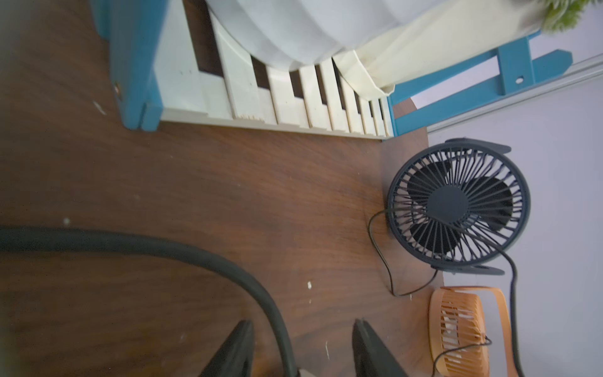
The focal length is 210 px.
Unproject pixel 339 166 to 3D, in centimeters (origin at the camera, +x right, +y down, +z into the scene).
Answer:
(3.6, -3.3, 20.5)

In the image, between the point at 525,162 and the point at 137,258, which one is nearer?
the point at 137,258

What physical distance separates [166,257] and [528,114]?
2.267 ft

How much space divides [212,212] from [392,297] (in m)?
0.230

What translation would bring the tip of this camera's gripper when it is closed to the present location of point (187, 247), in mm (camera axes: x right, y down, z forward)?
(-52, -32, 1)

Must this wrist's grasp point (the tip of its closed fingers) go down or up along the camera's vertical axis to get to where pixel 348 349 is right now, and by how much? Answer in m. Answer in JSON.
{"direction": "down", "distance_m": 0.063}

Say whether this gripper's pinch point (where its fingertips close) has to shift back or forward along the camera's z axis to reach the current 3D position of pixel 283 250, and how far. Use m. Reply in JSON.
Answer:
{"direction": "forward", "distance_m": 0.046}

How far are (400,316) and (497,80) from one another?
260 millimetres

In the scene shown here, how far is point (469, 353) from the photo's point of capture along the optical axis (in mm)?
311

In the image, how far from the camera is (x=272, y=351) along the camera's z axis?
0.411 ft

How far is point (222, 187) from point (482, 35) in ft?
0.708

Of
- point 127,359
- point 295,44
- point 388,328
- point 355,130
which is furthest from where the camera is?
point 388,328

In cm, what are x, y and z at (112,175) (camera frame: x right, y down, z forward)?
(-7.6, -1.1, 8.4)

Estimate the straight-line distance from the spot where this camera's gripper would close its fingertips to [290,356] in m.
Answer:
0.040

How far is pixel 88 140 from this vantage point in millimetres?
80

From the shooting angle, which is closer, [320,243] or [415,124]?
[320,243]

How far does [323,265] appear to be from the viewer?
0.551ft

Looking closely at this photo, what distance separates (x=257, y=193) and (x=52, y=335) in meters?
0.095

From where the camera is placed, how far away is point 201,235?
0.348 feet

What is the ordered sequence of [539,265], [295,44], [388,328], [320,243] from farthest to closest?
1. [539,265]
2. [388,328]
3. [320,243]
4. [295,44]

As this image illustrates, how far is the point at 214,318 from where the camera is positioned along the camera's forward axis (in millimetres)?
105

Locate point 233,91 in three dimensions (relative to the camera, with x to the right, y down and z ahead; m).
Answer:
(-0.034, -0.052, 0.105)

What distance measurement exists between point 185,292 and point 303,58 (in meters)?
0.130

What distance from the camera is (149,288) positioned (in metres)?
0.089

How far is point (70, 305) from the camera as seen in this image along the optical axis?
7.3 cm

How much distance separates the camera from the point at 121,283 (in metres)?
0.083

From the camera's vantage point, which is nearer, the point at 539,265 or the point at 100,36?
the point at 100,36
